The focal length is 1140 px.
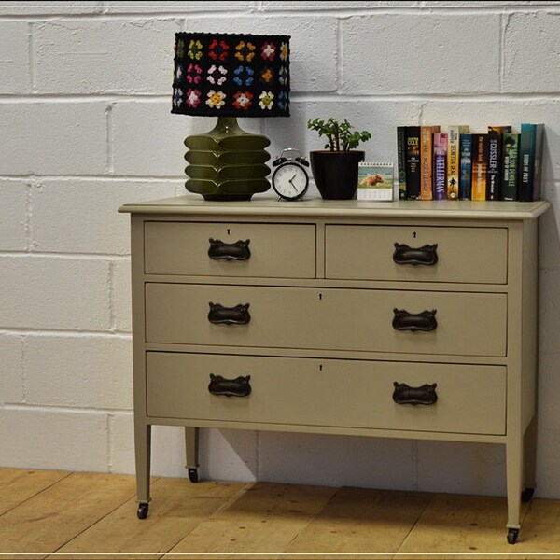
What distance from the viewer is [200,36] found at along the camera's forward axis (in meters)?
2.93

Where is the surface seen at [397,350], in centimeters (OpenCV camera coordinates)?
(28, 17, 275)

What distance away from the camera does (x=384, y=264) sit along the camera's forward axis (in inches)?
108

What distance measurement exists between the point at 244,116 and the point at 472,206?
2.08 ft

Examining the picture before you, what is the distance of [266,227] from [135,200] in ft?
2.18

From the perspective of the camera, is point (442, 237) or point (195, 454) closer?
point (442, 237)

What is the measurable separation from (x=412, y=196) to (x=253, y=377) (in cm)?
66

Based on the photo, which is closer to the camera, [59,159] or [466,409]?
[466,409]

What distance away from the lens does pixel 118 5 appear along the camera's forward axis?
3.29m

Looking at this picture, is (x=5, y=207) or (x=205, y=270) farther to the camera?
(x=5, y=207)

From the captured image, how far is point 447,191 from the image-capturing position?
120 inches

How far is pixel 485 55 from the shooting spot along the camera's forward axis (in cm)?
307

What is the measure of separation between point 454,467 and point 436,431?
1.59 feet

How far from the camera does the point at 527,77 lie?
10.0 feet

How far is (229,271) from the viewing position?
2836 millimetres

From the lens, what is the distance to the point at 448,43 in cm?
309

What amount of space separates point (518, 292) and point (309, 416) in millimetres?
599

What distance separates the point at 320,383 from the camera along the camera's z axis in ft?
9.21

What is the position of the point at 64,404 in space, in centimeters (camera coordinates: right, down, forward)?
(-65, 38, 345)

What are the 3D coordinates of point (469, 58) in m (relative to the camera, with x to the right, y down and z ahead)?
(0.51, -0.60, 3.08)

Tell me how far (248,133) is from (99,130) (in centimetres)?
53
